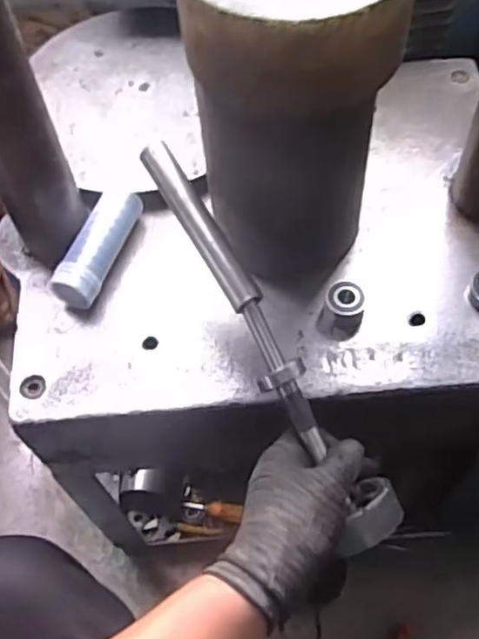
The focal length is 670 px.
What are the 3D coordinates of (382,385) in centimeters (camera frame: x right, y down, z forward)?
(11.5, 5.3, 53.9)

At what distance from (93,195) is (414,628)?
64.9 centimetres

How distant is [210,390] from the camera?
0.547 meters

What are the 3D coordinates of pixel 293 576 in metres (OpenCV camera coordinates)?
(0.035, 0.165, 0.425)

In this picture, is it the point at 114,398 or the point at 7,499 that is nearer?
the point at 114,398

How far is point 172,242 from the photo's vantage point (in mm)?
636

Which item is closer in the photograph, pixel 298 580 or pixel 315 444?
pixel 298 580

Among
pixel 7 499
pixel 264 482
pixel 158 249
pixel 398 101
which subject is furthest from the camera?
pixel 7 499

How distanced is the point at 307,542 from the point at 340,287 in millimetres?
217

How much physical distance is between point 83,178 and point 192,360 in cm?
21.7

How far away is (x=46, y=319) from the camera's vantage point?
588 millimetres

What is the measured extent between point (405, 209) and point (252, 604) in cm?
38.1

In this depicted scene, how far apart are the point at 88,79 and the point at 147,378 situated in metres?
0.351

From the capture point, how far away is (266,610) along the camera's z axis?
1.355 ft

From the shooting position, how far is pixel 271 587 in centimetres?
41.5

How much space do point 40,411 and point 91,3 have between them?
0.787 meters

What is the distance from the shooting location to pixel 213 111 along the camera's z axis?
1.560ft

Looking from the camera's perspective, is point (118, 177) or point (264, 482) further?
point (118, 177)

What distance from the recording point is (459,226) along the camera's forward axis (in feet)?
2.016

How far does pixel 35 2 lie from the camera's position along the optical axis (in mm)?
1080

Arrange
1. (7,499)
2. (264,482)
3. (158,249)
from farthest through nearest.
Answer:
1. (7,499)
2. (158,249)
3. (264,482)

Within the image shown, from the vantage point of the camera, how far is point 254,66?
0.405 m

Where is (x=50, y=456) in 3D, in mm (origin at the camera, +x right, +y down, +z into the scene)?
(-165, 119, 584)
